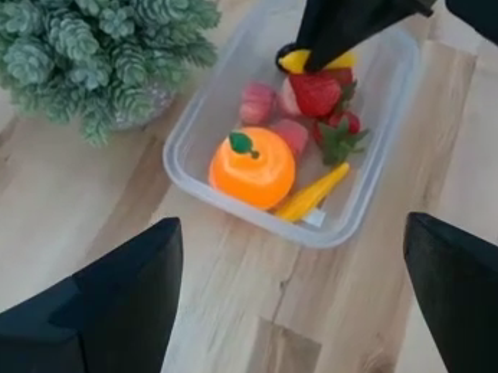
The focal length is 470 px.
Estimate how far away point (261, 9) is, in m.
0.39
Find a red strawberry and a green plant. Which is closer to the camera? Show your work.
Red strawberry: at (317, 87), depth: about 30.8 cm
Green plant: at (82, 19), depth: about 24.0 cm
Comparison: 24.0 < 30.8
Closer to the camera: green plant
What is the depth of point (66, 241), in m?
0.30
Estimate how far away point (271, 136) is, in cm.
29.2
